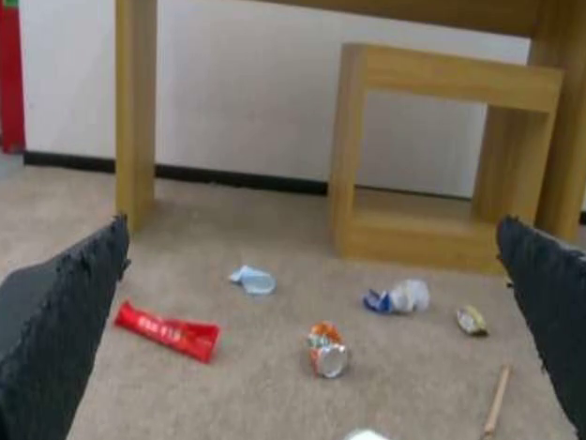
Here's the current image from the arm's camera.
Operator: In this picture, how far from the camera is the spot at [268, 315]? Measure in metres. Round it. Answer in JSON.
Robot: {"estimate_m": 1.0}
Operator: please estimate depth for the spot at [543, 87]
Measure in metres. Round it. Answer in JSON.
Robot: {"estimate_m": 1.3}
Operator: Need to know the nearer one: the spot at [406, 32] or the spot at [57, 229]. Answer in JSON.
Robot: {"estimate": "spot at [57, 229]"}
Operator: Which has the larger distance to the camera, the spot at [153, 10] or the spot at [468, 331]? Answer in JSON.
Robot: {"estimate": "spot at [153, 10]"}
